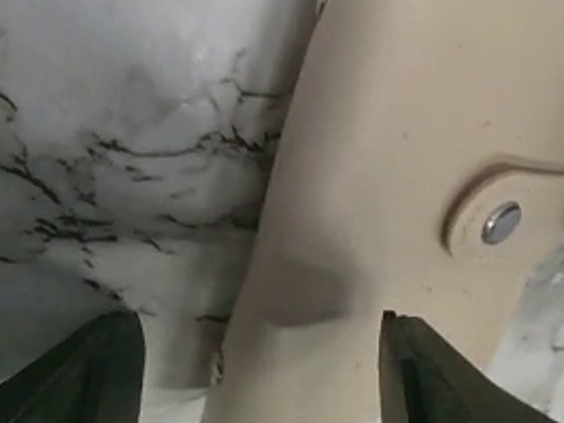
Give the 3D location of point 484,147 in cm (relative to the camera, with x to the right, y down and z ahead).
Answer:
(3.8, -1.2, 15.6)

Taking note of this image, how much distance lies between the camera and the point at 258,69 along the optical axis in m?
0.137

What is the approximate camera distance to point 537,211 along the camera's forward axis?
173 millimetres

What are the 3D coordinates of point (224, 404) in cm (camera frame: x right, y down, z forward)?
(-1.1, 3.8, 16.2)

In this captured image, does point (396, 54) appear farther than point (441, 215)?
No

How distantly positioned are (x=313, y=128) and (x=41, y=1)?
47 millimetres

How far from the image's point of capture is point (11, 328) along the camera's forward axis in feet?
0.452

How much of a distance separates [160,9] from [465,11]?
4.9 centimetres

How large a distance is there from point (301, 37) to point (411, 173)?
0.102 ft

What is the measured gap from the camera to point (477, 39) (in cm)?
13.9

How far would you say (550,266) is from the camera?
0.772ft

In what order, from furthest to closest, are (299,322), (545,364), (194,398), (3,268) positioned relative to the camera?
(545,364) → (194,398) → (299,322) → (3,268)

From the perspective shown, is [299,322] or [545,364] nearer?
[299,322]

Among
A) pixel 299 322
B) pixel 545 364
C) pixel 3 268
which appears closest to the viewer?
pixel 3 268

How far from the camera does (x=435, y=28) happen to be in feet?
0.433

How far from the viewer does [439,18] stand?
13.2 centimetres

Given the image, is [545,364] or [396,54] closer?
[396,54]

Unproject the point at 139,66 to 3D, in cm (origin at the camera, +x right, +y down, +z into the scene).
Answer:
(-2.1, -2.1, 12.4)

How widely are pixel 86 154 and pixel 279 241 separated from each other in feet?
0.120

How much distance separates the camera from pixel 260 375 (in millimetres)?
155

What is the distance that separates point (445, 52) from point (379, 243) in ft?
0.121

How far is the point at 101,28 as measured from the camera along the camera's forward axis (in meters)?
0.117
